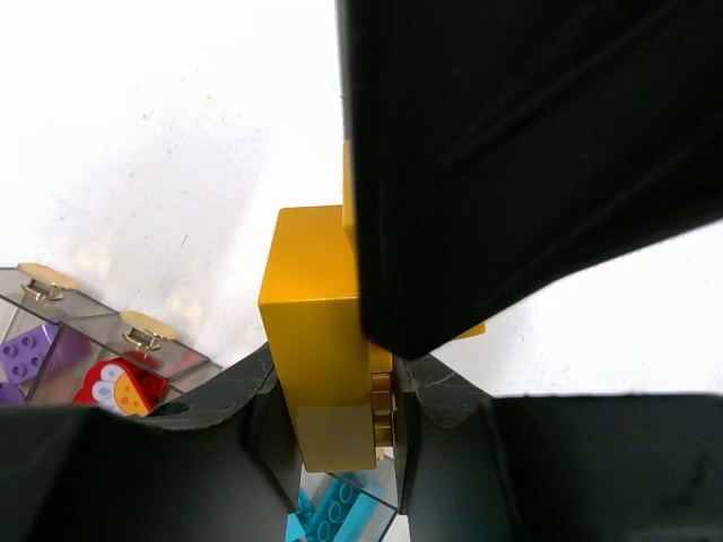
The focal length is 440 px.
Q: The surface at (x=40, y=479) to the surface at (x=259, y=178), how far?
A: ~31.3 centimeters
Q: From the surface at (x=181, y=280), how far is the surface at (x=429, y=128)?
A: They're about 32.2 centimeters apart.
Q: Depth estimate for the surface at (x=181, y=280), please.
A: Close to 33.2 centimeters.
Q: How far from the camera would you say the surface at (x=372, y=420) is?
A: Somewhere near 10.5 centimeters.
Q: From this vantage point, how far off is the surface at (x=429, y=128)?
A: 4.5 centimeters, roughly.
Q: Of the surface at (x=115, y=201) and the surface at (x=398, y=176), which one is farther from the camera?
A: Looks like the surface at (x=115, y=201).
